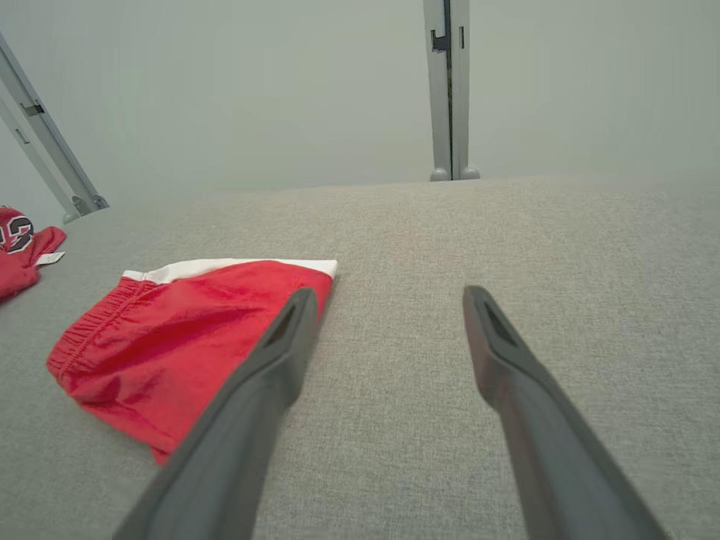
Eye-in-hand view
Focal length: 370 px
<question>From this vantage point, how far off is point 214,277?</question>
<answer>Maybe 0.286 metres.</answer>
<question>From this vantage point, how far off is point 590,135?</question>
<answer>Maybe 0.687 metres.</answer>
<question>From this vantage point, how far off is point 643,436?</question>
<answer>Maybe 0.187 metres.</answer>
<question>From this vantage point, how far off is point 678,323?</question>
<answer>Maybe 0.233 metres.</answer>
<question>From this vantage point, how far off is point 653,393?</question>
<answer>Maybe 0.202 metres.</answer>
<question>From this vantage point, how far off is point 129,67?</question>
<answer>Maybe 0.830 metres.</answer>
